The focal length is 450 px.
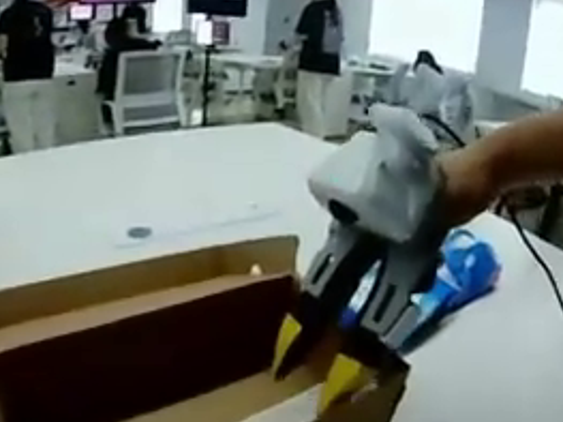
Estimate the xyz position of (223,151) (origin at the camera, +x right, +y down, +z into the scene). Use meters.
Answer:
(-0.140, -0.149, 1.108)

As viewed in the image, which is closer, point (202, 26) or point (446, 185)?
point (446, 185)

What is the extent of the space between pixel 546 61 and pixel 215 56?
3557 mm

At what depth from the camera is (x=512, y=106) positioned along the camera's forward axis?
14.875 ft

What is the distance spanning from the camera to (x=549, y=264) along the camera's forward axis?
725mm

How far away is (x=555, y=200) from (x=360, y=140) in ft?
3.303

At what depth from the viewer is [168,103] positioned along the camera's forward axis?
2.888 m

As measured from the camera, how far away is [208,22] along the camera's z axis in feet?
12.713

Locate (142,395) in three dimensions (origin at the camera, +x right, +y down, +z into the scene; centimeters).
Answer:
(-11.9, 15.7, 35.3)

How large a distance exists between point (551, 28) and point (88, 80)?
15.158 ft

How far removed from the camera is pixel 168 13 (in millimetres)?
6153

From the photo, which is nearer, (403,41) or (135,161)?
(135,161)

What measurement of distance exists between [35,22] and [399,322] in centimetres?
287.1

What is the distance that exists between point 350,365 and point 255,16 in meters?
7.048

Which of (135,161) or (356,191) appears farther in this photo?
(135,161)

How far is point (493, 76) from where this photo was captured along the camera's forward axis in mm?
4700

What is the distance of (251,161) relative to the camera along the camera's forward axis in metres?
1.043

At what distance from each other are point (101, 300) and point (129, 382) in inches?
5.77

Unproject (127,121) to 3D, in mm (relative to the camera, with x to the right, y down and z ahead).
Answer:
(-962, -593, 2734)

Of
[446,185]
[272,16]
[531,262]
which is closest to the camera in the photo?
[446,185]

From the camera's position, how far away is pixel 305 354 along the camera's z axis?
336 millimetres

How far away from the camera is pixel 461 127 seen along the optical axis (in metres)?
4.704

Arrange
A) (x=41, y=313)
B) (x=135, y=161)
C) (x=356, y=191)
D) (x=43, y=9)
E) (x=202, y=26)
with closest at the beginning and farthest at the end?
(x=356, y=191), (x=41, y=313), (x=135, y=161), (x=43, y=9), (x=202, y=26)
